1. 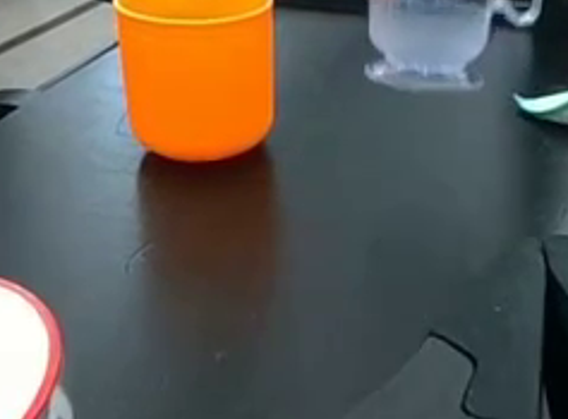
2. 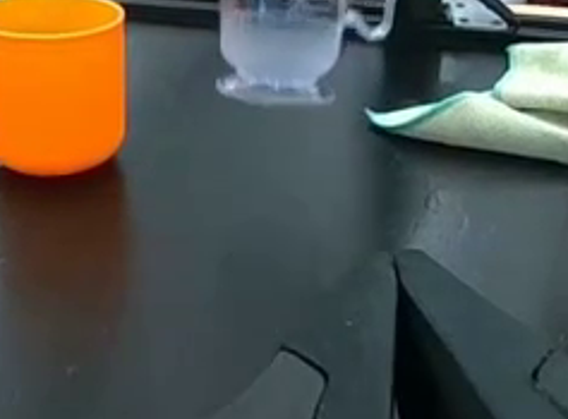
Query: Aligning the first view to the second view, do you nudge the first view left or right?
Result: left
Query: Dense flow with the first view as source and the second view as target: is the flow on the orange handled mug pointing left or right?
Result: left
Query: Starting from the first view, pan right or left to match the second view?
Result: right
